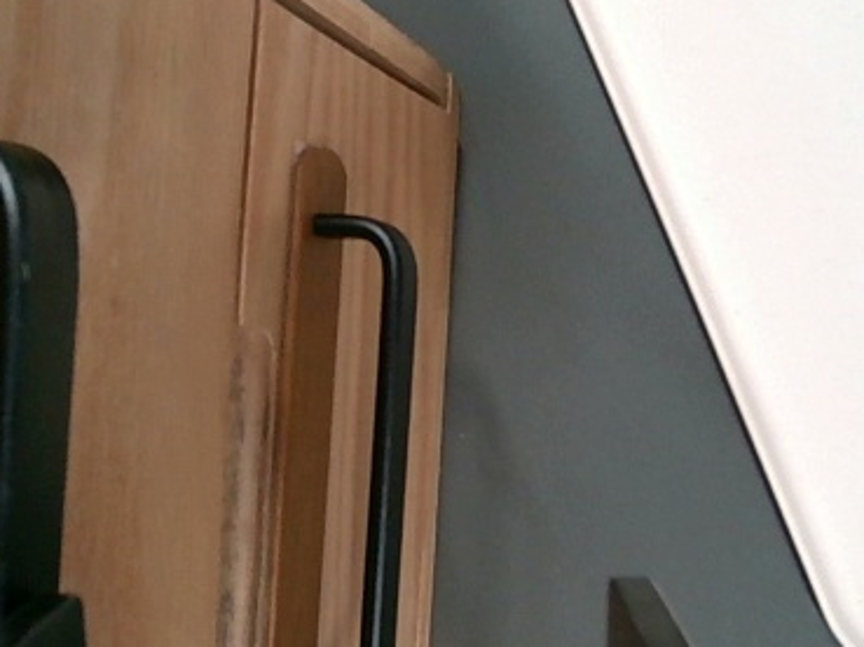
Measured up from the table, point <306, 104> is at 14.0 cm.
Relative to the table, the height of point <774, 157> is 0.0 cm.
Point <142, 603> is 20.9 cm above the table.
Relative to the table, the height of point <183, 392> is 19.7 cm.
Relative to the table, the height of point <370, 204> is 9.1 cm.
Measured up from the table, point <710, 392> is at 0.0 cm.
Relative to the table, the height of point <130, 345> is 21.8 cm.
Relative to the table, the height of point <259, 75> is 16.9 cm.
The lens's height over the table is 38.5 cm.
